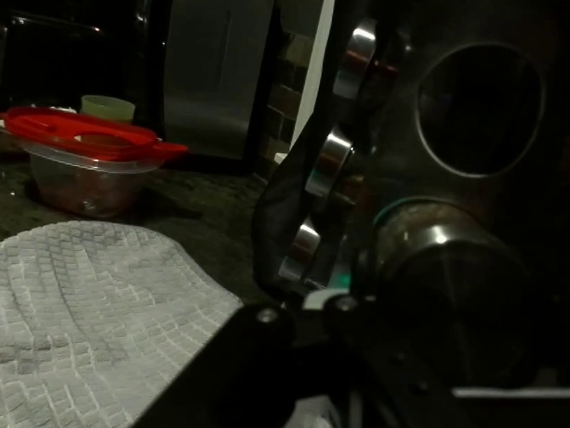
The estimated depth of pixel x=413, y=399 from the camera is 8.3 centimetres.
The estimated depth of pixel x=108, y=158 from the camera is 68.8 centimetres.
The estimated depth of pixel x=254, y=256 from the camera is 70.4 centimetres.
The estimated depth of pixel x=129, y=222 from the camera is 72.8 centimetres.
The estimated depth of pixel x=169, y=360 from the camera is 44.8 centimetres.
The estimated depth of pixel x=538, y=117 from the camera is 16.5 centimetres.
